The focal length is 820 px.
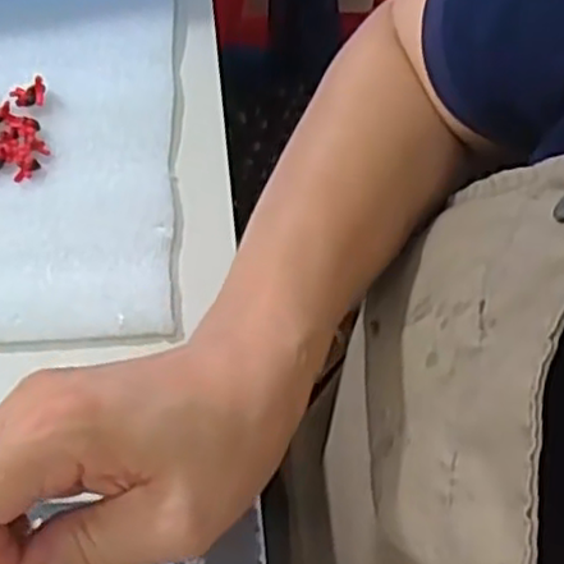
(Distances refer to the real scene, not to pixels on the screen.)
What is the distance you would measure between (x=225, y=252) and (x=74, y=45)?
0.155m

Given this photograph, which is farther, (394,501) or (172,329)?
(172,329)

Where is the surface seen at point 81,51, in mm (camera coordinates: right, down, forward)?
(-112, -129, 441)

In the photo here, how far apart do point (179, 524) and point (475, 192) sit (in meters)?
0.176

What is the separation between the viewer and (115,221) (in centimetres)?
39.9

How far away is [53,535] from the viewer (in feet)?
0.761

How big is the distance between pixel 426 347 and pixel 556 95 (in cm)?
9.5

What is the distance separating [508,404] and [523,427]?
0.010 metres

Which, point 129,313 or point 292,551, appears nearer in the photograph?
point 129,313

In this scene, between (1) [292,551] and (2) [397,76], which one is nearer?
(2) [397,76]

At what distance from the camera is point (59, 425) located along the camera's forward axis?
217 mm

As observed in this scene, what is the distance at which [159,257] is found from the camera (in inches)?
15.47

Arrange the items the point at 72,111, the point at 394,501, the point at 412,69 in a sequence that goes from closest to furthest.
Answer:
the point at 394,501, the point at 412,69, the point at 72,111

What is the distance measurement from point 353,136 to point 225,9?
38.36 inches

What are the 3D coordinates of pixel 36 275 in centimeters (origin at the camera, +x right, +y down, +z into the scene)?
(-11.7, -0.3, 38.0)

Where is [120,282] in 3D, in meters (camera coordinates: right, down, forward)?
(-0.077, 0.000, 0.384)

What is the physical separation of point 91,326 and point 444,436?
179mm

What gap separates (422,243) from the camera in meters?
0.342

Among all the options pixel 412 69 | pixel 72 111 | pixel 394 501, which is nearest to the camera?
pixel 394 501

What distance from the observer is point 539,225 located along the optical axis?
262 millimetres

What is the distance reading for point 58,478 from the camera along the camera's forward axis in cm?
21.7

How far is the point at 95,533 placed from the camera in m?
0.232

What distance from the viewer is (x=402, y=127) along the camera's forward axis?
34.3 cm
